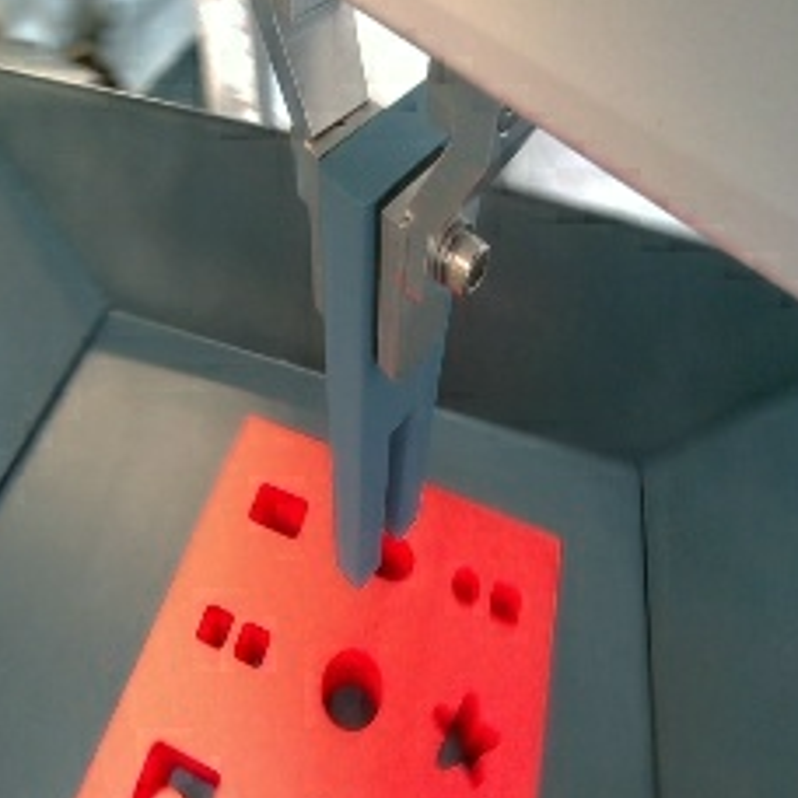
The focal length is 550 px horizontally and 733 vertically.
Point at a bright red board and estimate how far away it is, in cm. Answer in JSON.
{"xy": [257, 628], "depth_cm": 33.2}
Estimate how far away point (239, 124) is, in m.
0.406
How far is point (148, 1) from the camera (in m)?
0.851
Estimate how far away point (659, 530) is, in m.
0.413
